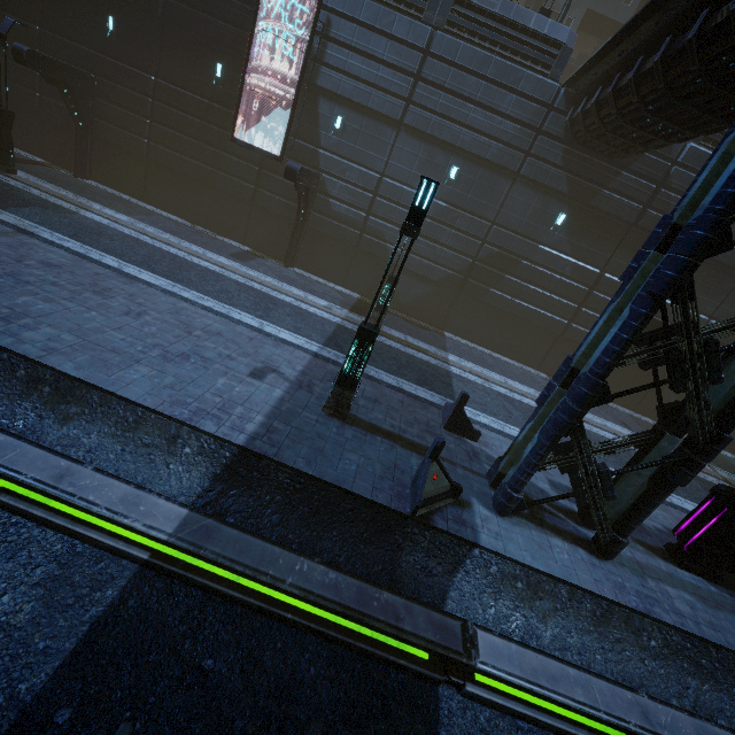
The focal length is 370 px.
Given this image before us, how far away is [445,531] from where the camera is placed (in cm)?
729

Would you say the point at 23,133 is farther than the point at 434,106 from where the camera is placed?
Yes

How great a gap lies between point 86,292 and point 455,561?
1137 cm

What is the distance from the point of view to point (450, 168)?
699 inches

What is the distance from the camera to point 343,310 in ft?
56.0

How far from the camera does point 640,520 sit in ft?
25.9

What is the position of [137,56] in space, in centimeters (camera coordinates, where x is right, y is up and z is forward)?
(-1117, 1507, 1783)

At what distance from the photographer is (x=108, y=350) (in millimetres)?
8180

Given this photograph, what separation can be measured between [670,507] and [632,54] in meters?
14.2

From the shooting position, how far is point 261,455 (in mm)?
7227

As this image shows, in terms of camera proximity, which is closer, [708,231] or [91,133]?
[708,231]

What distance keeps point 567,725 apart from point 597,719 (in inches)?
19.4

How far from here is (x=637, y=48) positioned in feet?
35.6

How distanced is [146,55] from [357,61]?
410 inches

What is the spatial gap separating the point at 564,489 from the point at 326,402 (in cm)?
720

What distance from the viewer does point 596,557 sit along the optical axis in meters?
8.32

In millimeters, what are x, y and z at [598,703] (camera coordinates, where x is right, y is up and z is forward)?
(3645, -5292, 5789)

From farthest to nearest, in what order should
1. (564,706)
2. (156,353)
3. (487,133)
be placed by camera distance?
(487,133), (156,353), (564,706)

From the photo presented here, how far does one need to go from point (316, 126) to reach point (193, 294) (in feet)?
37.0

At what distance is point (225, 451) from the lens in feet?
23.7

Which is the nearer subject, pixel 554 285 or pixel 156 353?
pixel 156 353

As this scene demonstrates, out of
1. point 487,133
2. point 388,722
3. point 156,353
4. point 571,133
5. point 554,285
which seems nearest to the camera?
point 388,722

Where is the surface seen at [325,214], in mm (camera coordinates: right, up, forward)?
(-2187, 7998, 19172)
